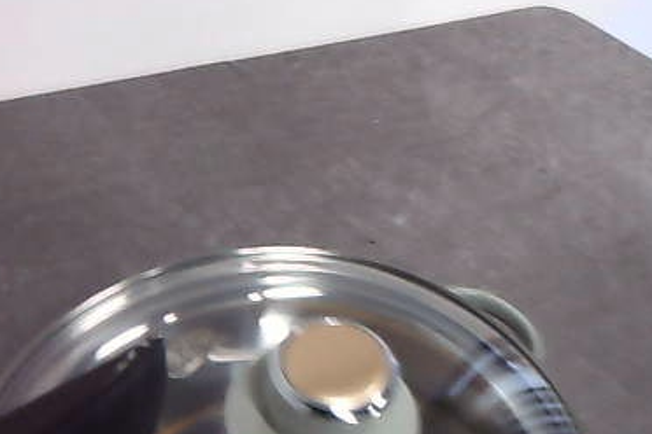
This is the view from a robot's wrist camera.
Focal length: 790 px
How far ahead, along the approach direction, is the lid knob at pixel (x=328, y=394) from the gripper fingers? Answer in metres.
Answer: 0.115
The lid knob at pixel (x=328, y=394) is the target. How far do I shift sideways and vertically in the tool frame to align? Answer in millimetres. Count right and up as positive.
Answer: (-36, -85)
